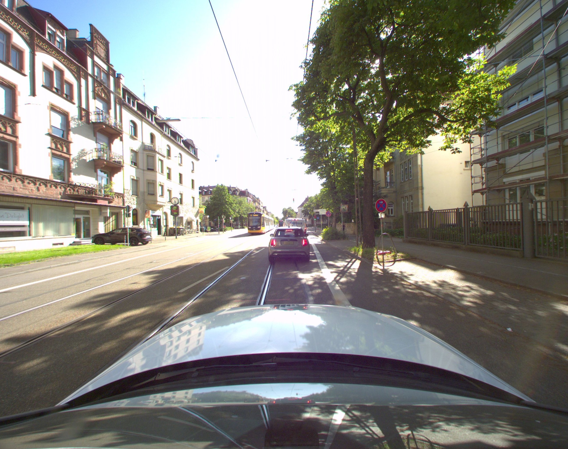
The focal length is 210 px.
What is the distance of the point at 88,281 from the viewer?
20.6 ft

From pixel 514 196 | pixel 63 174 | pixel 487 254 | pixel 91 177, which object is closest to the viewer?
pixel 487 254

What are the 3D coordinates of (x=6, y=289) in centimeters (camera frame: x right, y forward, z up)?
(-754, 568, -176)

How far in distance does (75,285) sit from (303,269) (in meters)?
6.46

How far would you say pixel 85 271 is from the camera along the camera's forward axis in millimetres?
7991

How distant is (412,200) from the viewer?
24.1 m

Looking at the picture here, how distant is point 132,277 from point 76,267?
15.6ft

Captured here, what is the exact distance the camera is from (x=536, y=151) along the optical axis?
1220 cm

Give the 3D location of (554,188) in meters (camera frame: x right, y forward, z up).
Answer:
(14.09, 11.22, 1.81)

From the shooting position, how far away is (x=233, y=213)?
6805 cm

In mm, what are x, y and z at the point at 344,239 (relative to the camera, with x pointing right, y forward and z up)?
(5097, 19291, -1469)

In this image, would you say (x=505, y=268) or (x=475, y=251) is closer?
(x=505, y=268)

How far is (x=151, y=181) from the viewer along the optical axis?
27.3 meters

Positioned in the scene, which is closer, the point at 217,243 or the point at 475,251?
the point at 475,251

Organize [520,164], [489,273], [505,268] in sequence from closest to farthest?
1. [489,273]
2. [505,268]
3. [520,164]

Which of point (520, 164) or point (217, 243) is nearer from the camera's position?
point (520, 164)

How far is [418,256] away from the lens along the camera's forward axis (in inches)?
341

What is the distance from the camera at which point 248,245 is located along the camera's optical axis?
51.9ft

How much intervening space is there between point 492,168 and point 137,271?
2113cm

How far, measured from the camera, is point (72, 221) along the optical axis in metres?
17.7

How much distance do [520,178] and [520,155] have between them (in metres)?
1.39

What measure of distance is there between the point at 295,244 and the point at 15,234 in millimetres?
22757

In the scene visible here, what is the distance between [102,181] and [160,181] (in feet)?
26.3
